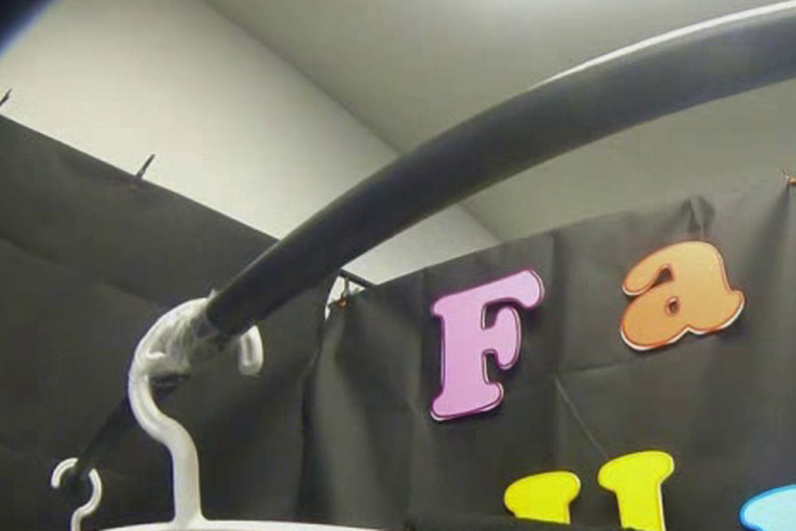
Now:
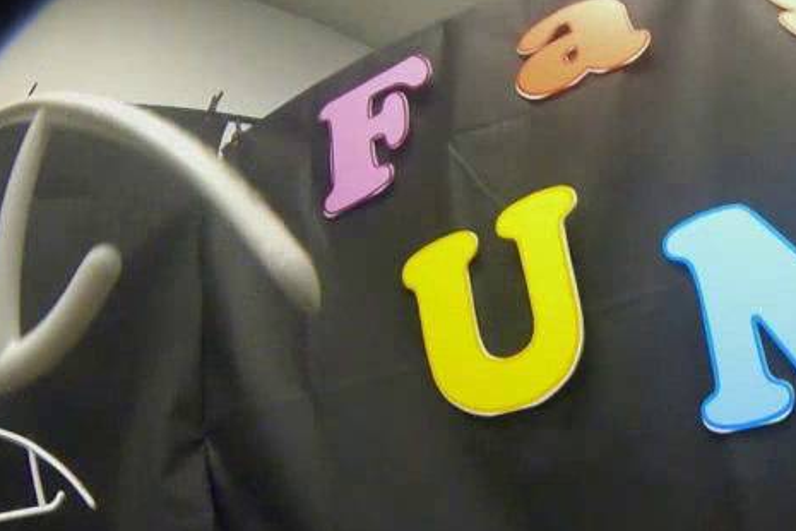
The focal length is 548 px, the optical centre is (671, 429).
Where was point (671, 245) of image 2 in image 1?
[748, 515]
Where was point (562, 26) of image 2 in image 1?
[665, 270]
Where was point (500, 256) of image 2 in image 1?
[600, 502]
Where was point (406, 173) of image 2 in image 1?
[515, 397]
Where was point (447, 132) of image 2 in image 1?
[556, 365]
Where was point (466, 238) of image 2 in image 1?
[569, 479]
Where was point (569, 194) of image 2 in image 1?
[667, 460]
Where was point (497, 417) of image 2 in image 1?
out of view
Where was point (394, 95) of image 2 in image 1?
[507, 309]
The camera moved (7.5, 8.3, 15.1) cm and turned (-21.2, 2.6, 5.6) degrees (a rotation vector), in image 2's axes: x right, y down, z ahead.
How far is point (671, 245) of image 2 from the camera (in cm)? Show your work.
Match in image 1: (748, 515)
Lens distortion: too large to triangulate
Depth by eye ≈ 61.3 cm
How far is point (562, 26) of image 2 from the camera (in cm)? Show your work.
Match in image 1: (665, 270)
Lens distortion: too large to triangulate
Depth by eye ≈ 65.3 cm
